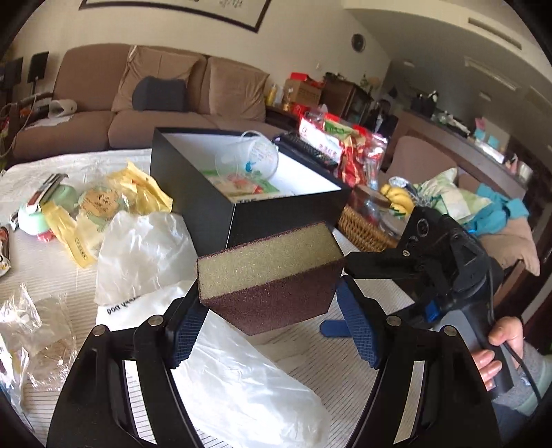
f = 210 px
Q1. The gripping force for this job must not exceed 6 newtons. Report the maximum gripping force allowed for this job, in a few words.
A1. 6 newtons

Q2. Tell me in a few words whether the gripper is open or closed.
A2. Partly open, around a block

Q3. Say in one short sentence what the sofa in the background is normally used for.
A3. It is normally used for sitting on.

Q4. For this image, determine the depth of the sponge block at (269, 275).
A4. Somewhere near 3.7 inches.

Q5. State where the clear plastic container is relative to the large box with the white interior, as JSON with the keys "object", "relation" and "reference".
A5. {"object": "clear plastic container", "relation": "in", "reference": "large box with the white interior"}

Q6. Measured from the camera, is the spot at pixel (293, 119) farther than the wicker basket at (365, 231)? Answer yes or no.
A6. Yes.

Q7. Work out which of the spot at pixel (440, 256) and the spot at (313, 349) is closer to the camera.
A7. Going with the spot at pixel (440, 256).

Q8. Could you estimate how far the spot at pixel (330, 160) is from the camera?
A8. The camera is 20.3 inches from the spot at pixel (330, 160).

